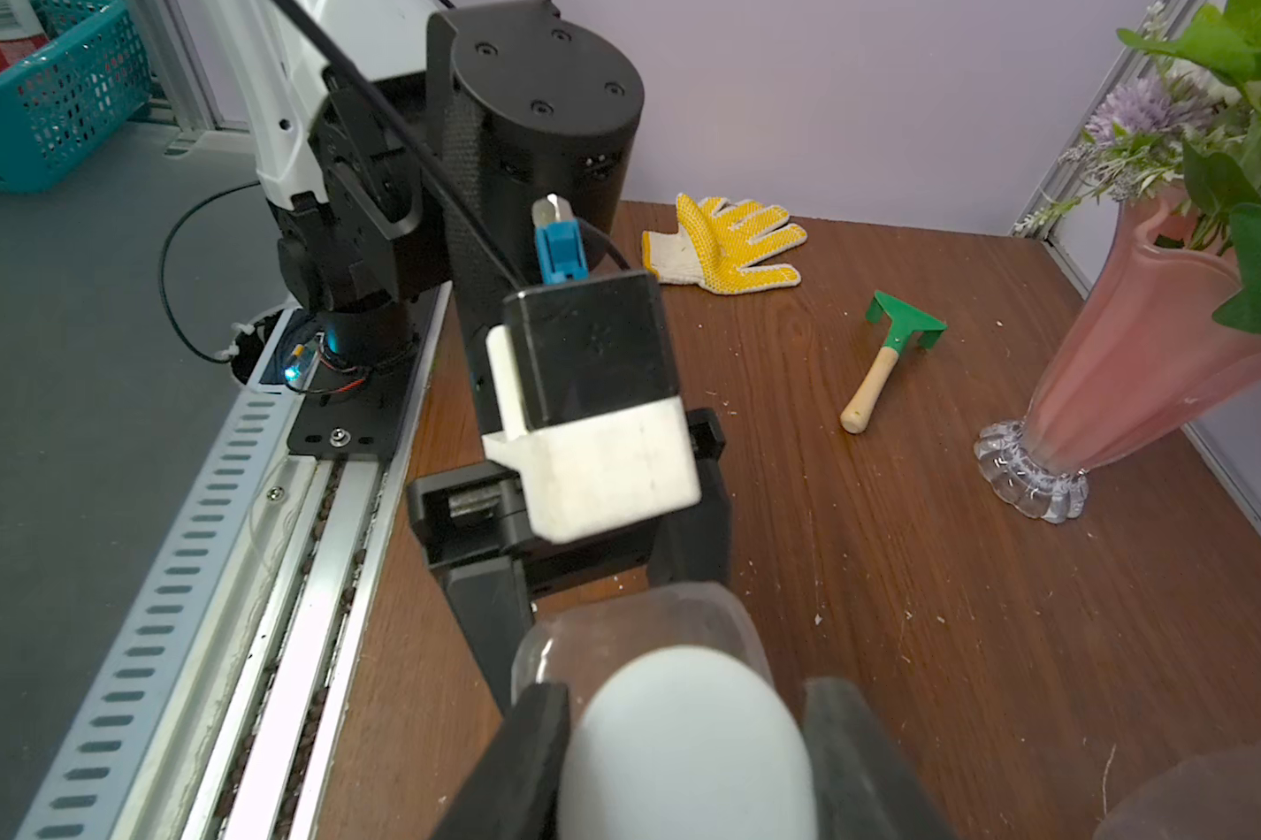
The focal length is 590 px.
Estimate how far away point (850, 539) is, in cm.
45.6
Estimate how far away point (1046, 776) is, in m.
0.367
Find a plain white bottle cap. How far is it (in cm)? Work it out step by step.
Location: (688, 790)
Endpoints: (562, 774), (810, 774)
Size in the image = 810 - 562 = 248 px
Physical size ~ 3.2 cm
Depth = focal length * physical size / size in the image = 590 * 3.2 / 248 = 7.6 cm
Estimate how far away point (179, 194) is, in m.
0.599
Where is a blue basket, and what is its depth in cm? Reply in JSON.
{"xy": [4, 134], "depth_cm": 52.4}
